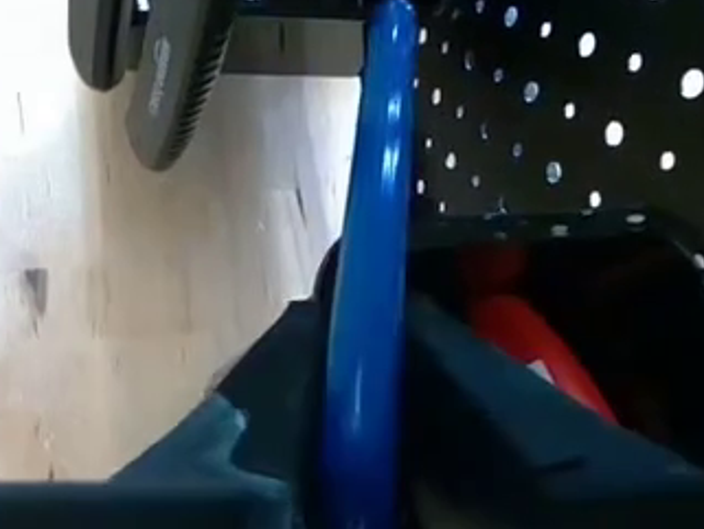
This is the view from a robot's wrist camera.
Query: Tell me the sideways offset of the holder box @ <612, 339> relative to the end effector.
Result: Roughly 2.2 inches to the right.
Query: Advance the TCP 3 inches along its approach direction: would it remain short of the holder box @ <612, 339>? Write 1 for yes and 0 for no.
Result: 0
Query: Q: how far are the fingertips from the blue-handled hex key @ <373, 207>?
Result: 0.9 inches.
